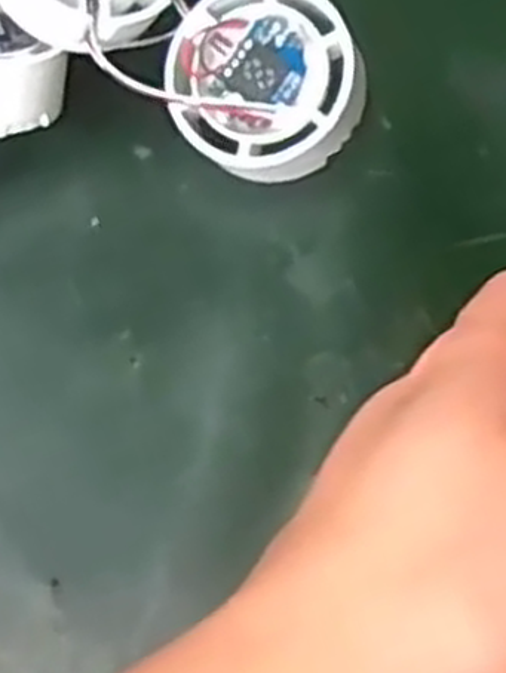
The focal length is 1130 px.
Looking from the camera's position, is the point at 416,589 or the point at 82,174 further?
the point at 82,174

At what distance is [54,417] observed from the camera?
0.30 m

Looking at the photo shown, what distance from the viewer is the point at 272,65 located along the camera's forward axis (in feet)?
1.04

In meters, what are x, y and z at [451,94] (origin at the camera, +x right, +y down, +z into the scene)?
(0.064, -0.078, 0.364)

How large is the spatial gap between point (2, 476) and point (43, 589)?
1.23 inches

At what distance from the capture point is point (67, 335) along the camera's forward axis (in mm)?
308

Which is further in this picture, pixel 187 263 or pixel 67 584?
pixel 187 263

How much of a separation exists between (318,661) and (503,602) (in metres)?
0.03

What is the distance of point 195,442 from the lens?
11.56 inches

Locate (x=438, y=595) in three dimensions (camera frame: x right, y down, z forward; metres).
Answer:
(0.031, 0.044, 0.195)

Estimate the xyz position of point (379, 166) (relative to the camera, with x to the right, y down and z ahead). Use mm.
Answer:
(38, -51, 337)

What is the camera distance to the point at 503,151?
0.35 m

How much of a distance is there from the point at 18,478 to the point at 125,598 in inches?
1.65

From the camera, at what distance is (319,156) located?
1.090 feet

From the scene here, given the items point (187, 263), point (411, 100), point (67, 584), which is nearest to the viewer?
point (67, 584)

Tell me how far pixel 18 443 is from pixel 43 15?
0.12 m

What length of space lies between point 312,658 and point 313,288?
143 millimetres

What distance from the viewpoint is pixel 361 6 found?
0.38m

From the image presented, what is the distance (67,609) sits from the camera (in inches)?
10.96

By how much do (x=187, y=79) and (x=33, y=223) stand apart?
6.1 cm

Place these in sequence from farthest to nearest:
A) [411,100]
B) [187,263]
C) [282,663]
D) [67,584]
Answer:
[411,100] → [187,263] → [67,584] → [282,663]

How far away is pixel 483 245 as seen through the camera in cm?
33.3
